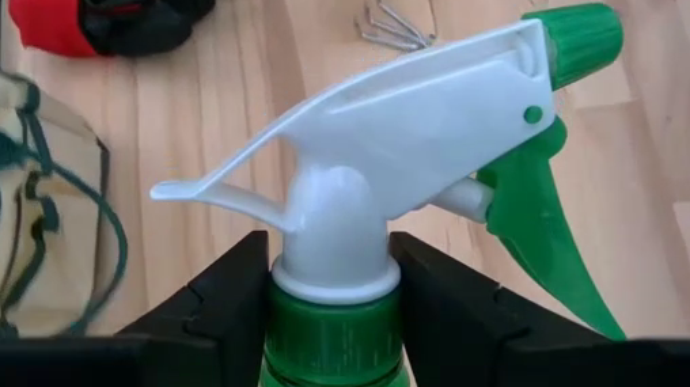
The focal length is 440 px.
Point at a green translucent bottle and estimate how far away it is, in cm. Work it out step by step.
Pixel: (334, 376)
Edge pixels: (265, 352), (401, 352)
Size in the image = 401 − 265 = 136 px
Actual size ≈ 2.7 cm
Depth = focal length × actual size / size in the image = 440 × 2.7 / 136 = 8.7 cm
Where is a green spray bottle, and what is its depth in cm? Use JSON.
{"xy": [438, 129], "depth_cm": 7.9}
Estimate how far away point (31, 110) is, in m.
0.269
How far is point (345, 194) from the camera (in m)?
0.079
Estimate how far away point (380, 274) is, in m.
0.084
